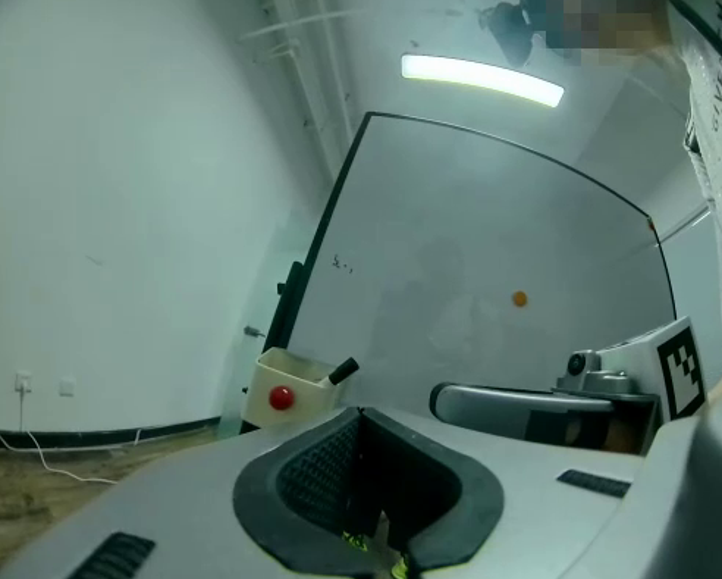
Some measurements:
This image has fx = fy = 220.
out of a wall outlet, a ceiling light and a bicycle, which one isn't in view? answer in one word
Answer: bicycle
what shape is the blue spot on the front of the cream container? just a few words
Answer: it's round, but red, not blue
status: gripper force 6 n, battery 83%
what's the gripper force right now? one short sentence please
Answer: the gripper force is 6 n.
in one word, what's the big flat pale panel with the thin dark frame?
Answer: whiteboard
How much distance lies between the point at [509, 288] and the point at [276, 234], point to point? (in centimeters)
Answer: 243.8cm
